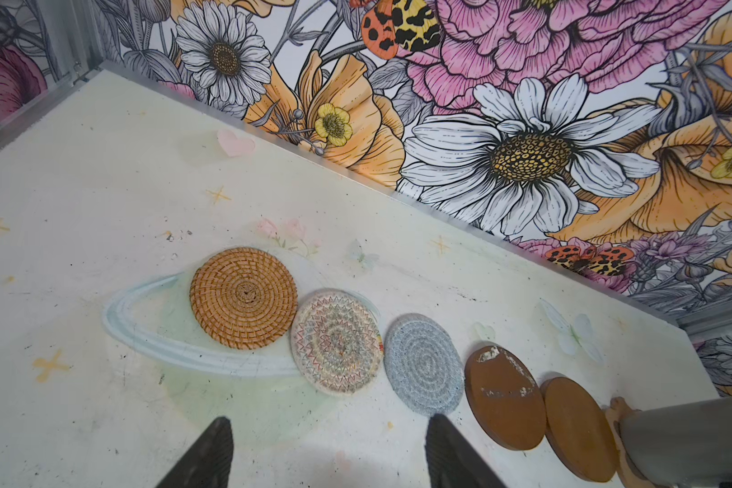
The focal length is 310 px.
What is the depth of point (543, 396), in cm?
38.7
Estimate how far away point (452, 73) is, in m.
0.38
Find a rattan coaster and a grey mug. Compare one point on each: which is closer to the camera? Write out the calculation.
Rattan coaster: pixel (244, 290), depth: about 31.9 cm
Grey mug: pixel (669, 432), depth: about 36.2 cm
Depths: 31.9 < 36.2
Closer: rattan coaster
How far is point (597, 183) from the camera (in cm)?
45.8
